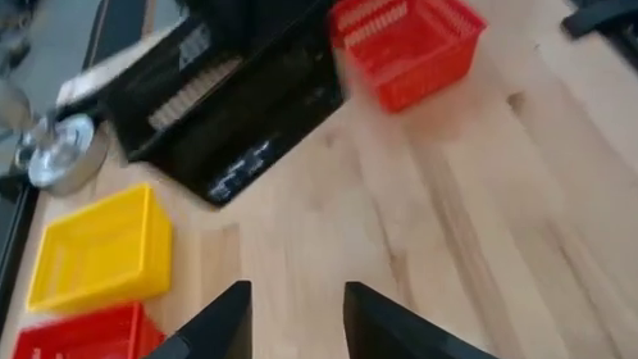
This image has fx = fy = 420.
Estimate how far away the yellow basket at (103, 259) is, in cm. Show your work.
Real span ≈ 15.4 cm
Opposite edges: (36, 263), (171, 235)
Span in pixels = √((171 − 36)² + (263 − 235)²) = 138 px
Depth = focal length × real span / span in pixels = 420 × 15.4 / 138 = 46.9 cm
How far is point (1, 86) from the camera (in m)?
0.526
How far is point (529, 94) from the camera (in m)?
0.369
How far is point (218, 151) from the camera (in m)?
0.175
